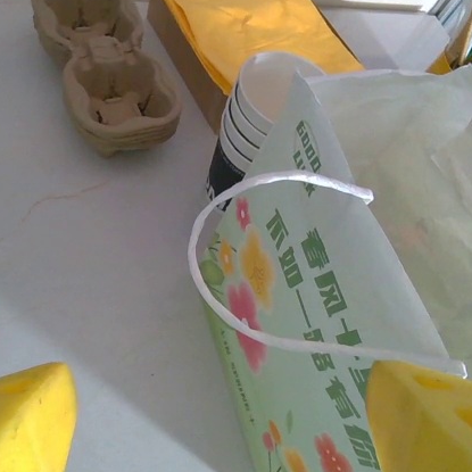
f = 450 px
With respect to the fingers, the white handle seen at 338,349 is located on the right.
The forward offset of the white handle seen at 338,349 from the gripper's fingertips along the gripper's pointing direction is 7.1 cm.
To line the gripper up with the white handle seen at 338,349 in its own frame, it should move 4.9 cm to the right and 5.4 cm down.
